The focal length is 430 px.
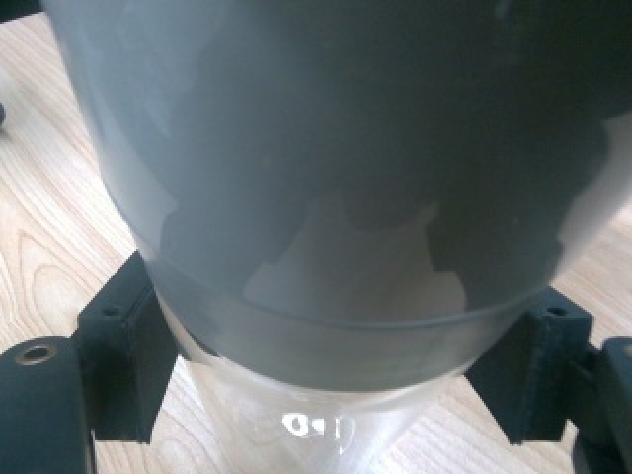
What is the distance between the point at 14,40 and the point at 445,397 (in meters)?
0.451

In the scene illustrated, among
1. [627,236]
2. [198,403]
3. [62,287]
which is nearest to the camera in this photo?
[198,403]

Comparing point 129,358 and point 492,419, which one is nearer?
point 129,358

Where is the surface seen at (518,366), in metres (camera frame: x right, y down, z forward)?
(0.035, 0.023, 0.079)

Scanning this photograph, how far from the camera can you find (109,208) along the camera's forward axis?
248 millimetres

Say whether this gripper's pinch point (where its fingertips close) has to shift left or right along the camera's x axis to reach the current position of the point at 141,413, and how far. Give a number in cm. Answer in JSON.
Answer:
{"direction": "left", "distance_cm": 2.8}

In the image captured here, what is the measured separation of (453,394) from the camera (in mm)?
197

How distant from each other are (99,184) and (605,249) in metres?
0.302

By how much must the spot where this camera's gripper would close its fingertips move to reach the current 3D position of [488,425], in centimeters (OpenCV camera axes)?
(7.5, 7.2, 7.7)

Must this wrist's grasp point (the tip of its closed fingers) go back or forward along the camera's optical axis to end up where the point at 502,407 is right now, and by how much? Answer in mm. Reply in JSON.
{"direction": "back", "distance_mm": 30}

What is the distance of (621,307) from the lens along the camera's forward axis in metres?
0.233

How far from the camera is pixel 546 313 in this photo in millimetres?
75

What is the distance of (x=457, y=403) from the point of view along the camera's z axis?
7.63 inches

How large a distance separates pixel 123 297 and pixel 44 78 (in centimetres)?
35.0

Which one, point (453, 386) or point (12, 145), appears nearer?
point (453, 386)

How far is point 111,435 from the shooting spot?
7.0 cm

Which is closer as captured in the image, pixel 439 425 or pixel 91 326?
pixel 91 326

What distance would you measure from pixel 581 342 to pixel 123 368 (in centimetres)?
7.6

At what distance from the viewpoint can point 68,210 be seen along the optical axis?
24.4 cm

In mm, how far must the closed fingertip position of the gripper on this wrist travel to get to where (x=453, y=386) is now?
122

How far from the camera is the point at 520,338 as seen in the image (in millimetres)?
78

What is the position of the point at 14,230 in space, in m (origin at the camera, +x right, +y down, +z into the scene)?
(-0.174, -0.004, 0.232)

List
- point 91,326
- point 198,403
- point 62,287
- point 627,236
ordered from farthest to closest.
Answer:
point 627,236 > point 62,287 > point 198,403 > point 91,326

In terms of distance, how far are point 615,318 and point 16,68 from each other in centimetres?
45.4

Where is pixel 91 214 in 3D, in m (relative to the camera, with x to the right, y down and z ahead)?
(-0.134, -0.014, 0.243)

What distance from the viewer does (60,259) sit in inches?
8.72
